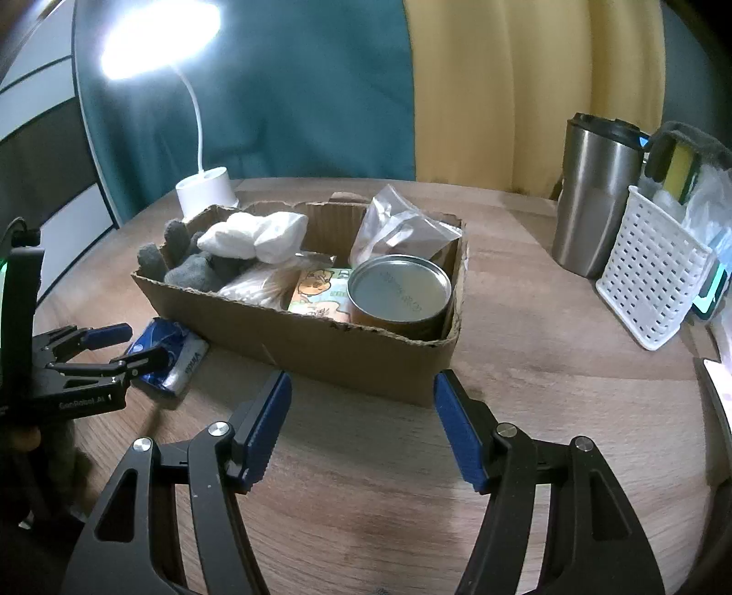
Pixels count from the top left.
Between the surface at (189, 143) and the packet at pixel (176, 352), the distance is 0.554 meters.
Comparing the surface at (451, 413) and the box at pixel (347, 343), the smaller distance from the camera belongs to the surface at (451, 413).
Measured from the camera, the packet at pixel (176, 352) is 0.188 meters away.
In this photo, of the surface at (265, 373) and the surface at (596, 267), the one closer to the camera is the surface at (265, 373).
The estimated distance from the surface at (441, 331) to the box at pixel (347, 343) is 0.046 meters.
Along the camera's viewing axis, the surface at (536, 288) is 0.229 meters out.
In this image, the depth of the surface at (169, 406) is roughly 0.167 meters.
The camera sees the surface at (441, 331) at a depth of 0.135 meters.
